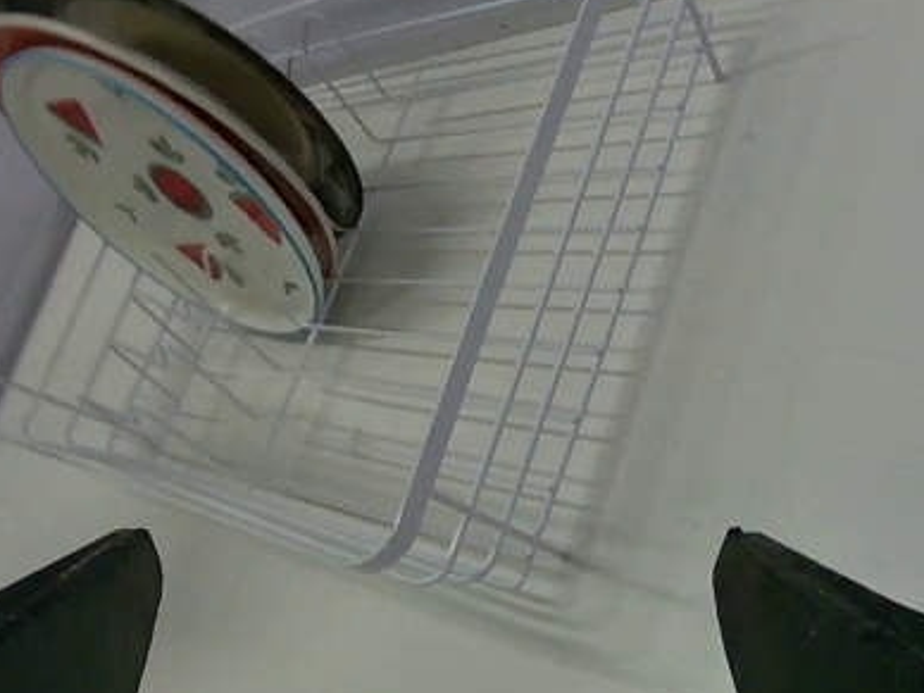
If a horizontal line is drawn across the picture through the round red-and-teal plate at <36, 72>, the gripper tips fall below it.
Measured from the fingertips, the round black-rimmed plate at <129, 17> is 0.361 metres away.
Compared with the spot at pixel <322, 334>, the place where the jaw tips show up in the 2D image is lower.
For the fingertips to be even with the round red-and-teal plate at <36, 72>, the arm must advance 0.352 metres.
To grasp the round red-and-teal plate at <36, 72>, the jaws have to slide left.
